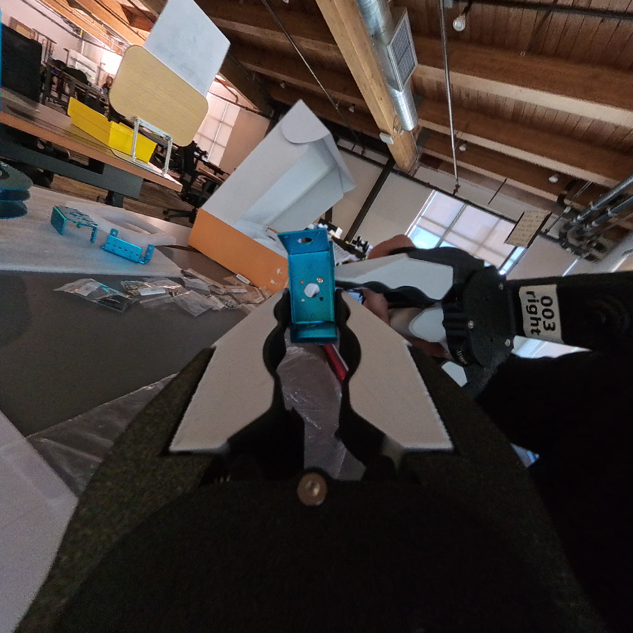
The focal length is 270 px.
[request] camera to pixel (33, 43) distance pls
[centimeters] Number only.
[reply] 125.3
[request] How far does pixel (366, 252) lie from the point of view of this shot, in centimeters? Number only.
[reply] 457.9
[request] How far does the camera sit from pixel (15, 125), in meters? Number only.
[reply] 0.785
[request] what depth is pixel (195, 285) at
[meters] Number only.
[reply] 0.423
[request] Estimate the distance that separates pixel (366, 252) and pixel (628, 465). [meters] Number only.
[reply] 4.569
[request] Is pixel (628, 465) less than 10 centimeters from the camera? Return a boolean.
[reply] false
